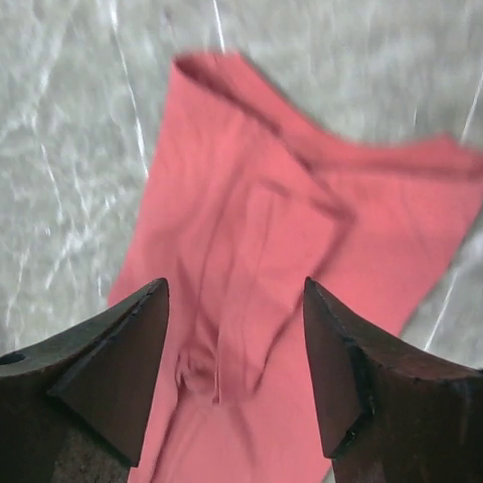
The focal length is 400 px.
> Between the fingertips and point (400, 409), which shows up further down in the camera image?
point (400, 409)
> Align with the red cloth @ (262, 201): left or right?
right
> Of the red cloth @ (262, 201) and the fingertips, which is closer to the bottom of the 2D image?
the fingertips
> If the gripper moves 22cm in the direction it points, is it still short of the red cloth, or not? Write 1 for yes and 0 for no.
0
